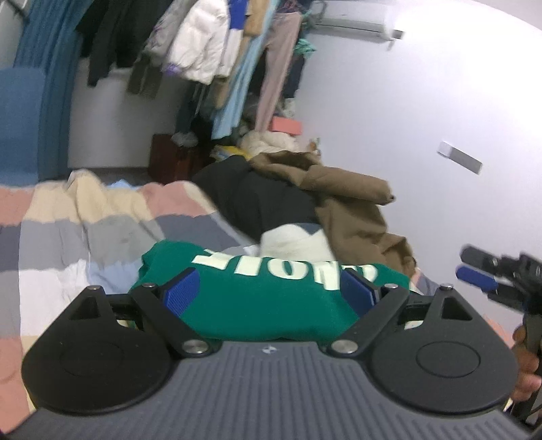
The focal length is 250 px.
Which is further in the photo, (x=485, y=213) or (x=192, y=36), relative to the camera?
(x=485, y=213)

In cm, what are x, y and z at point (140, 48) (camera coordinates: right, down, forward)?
(-65.7, -84.3, 95.2)

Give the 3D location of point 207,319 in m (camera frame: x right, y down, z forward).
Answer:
(-0.088, 0.150, 0.329)

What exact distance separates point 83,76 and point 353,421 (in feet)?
7.426

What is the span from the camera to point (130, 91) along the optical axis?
152.4cm

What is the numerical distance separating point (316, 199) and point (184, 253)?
17.95 inches

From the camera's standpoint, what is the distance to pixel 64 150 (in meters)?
1.475

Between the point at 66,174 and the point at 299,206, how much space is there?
201.5cm

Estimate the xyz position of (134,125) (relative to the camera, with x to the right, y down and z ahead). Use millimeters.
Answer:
(-1177, -770, 1881)

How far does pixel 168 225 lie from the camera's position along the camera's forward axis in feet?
2.003

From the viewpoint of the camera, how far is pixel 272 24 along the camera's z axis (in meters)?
1.433

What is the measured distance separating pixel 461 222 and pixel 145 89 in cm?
237.5

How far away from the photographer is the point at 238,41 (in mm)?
1140

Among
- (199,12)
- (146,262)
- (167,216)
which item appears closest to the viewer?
(146,262)

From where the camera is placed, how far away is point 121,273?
427 millimetres

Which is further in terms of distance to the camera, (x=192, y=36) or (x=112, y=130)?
(x=112, y=130)

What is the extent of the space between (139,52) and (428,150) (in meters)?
1.926

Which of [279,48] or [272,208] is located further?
[279,48]

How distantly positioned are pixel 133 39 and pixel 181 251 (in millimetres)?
1065

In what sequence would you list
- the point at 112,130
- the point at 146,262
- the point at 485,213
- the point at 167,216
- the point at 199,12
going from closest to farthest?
the point at 146,262 → the point at 167,216 → the point at 199,12 → the point at 485,213 → the point at 112,130

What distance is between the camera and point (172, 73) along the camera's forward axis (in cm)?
106.6

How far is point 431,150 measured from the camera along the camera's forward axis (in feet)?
4.937

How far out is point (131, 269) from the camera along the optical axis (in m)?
0.443
